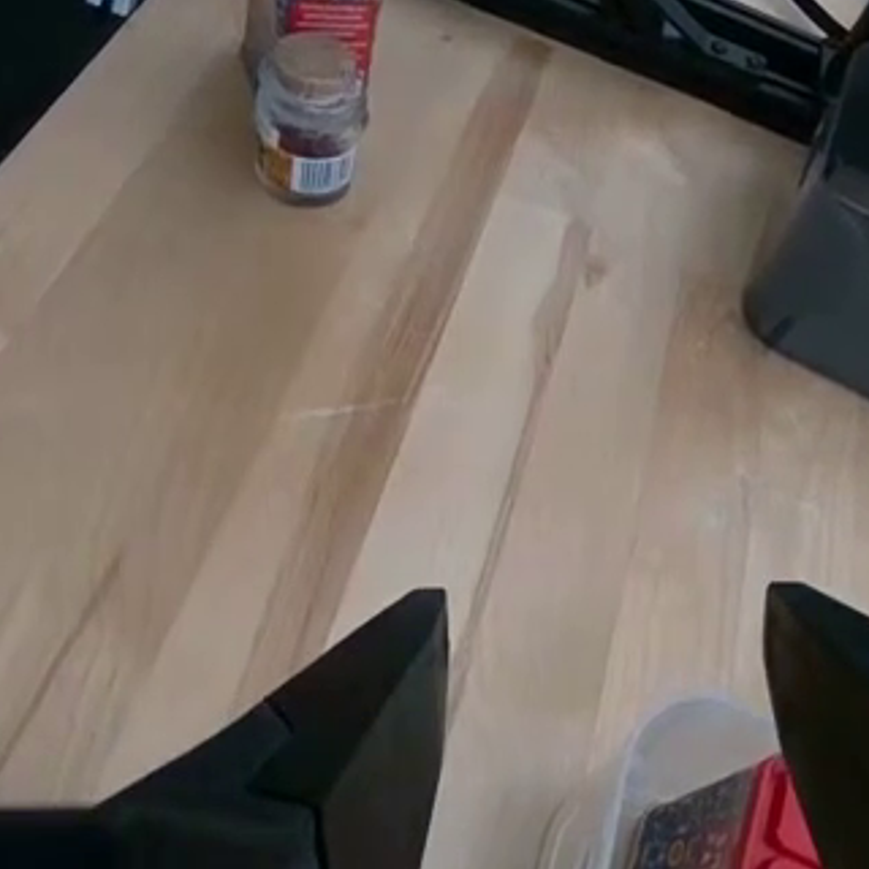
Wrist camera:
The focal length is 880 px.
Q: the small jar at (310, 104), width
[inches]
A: 1.7
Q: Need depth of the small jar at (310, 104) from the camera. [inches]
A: 12.9
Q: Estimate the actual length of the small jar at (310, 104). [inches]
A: 2.5
